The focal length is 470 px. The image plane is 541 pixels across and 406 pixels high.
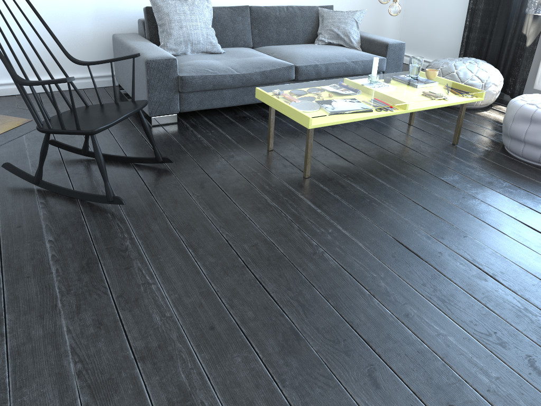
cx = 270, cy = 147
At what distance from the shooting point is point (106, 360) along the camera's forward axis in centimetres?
143

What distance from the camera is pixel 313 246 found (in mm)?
2046

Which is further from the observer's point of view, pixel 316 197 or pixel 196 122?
pixel 196 122

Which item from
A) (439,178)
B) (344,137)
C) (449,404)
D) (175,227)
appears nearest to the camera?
(449,404)

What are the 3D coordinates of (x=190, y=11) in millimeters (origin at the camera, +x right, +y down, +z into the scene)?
(-625, -1066, 3658)

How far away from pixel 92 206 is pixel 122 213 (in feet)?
0.55

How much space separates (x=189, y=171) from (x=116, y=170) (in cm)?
41

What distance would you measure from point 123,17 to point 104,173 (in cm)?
225

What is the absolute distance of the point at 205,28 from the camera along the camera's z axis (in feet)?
12.1

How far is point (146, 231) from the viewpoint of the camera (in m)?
2.09

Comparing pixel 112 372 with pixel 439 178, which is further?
pixel 439 178

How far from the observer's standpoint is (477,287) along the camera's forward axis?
6.03 feet

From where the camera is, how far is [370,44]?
169 inches

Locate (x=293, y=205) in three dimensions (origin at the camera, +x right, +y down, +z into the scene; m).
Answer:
(0.12, 0.29, 2.37)

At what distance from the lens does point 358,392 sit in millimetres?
1373

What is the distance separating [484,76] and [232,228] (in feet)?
9.25

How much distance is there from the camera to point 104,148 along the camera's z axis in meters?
2.90

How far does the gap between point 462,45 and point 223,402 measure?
4408mm

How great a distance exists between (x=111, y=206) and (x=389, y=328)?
55.0 inches

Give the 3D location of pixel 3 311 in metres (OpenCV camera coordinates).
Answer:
(-0.92, 0.56, 1.60)

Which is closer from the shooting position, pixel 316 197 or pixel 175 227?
pixel 175 227

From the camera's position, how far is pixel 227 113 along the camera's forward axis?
3.63 metres

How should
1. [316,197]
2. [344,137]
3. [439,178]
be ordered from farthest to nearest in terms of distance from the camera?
1. [344,137]
2. [439,178]
3. [316,197]
